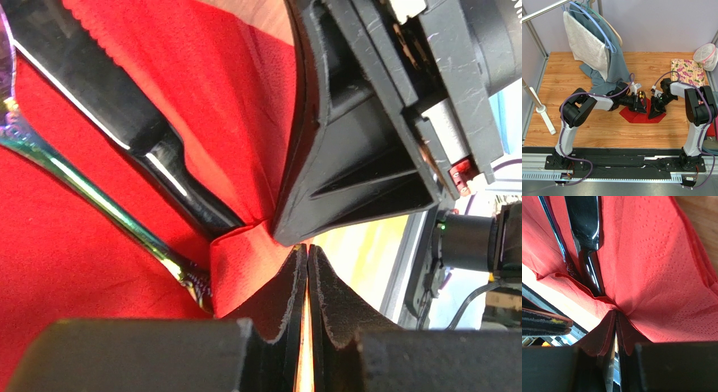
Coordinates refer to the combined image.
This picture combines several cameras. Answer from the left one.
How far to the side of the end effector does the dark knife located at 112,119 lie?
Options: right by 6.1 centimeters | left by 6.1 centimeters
left by 6.1 centimeters
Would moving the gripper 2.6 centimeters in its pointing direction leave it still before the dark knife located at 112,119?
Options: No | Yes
No
